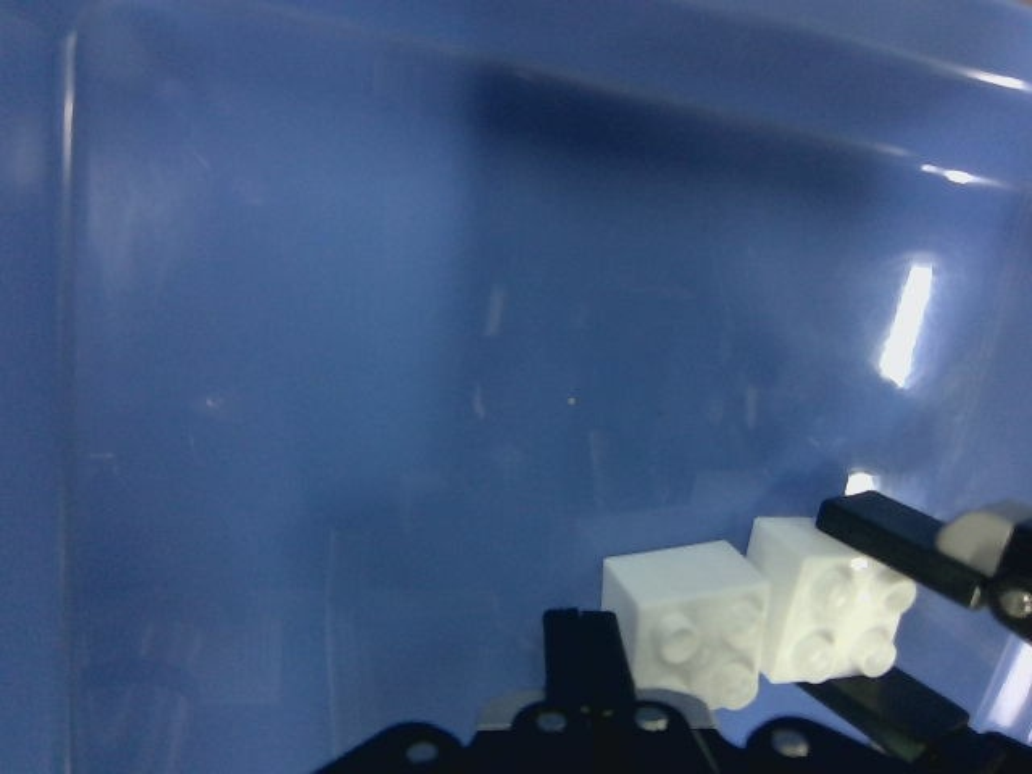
> How broad is the block at <840, 603>?
[A] 5.4 cm
[B] 8.5 cm
[C] 3.4 cm
[C]
> Depth of the block at <840, 603> from the viewer?
[A] 58.6 cm
[B] 16.8 cm
[C] 31.4 cm
[B]
